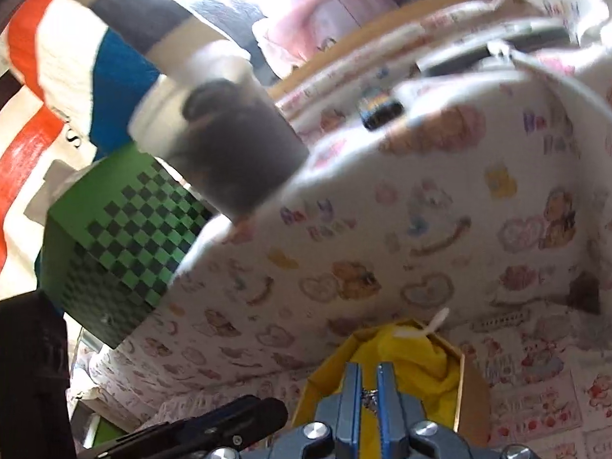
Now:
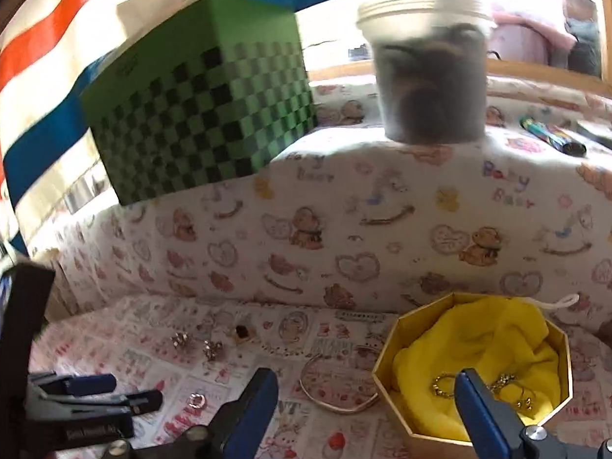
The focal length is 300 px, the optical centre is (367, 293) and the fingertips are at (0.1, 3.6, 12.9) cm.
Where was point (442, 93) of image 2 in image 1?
[223, 166]
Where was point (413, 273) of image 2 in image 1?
[317, 324]
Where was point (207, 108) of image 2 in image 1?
[101, 280]
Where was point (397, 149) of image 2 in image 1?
[220, 241]
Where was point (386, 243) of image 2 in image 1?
[277, 311]
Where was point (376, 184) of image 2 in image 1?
[230, 274]
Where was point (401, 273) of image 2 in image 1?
[309, 328]
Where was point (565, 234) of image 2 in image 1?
[421, 227]
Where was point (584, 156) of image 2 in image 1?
[398, 116]
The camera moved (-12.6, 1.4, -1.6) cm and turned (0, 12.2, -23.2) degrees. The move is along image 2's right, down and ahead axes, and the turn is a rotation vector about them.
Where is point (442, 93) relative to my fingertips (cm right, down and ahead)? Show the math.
Same point in image 1: (223, 166)
Lens distortion: too large to triangulate
Depth by eye ~ 15.3 cm
Right of the camera ~ 4.7 cm
Down from the camera ~ -12.5 cm
From the fingertips = (right, down, depth) - fingertips = (4.7, -12.5, 15.3) - (0.1, 3.6, 12.9) = (4.6, -16.1, 2.4) cm
Is that point where the fingertips would close? no
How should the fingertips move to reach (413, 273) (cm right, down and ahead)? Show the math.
Same point in image 1: (317, 324)
Lens distortion: small
Without the rotation = (317, 324) rotated by (0, -12.2, 23.2) degrees = (241, 289)
Disparity in x = 241 - 413 = -172 px
Pixels from centre = 241 - 367 = -126 px
Depth = (focal length * move right - pixels from centre * move ahead) / disparity = (300 * (-12.6) - (-126) * (-1.6)) / (-172) = (-3780 - 201.6) / (-172) = -3981.6 / (-172) = 23.1 cm
Right of the camera = (x - centre x) * depth / focal length = (413 - 367) * 23.1 / 300 = 3.5 cm
Down from the camera = (y - centre y) * depth / focal length = (273 - 293) * 23.1 / 300 = -1.5 cm
From the fingertips = (right, down, depth) - fingertips = (3.5, -1.5, 23.1) - (0.1, 3.6, 12.9) = (3.4, -5.1, 10.2) cm
Is that point where the fingertips would close? no
